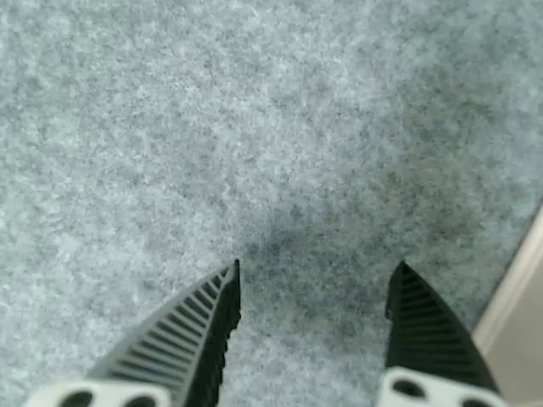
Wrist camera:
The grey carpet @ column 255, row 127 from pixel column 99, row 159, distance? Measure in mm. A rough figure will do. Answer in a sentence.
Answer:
It comes to 57 mm.
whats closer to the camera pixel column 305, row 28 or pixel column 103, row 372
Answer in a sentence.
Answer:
I'd say pixel column 103, row 372.
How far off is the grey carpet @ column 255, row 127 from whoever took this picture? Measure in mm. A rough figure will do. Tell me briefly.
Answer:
Close to 134 mm.
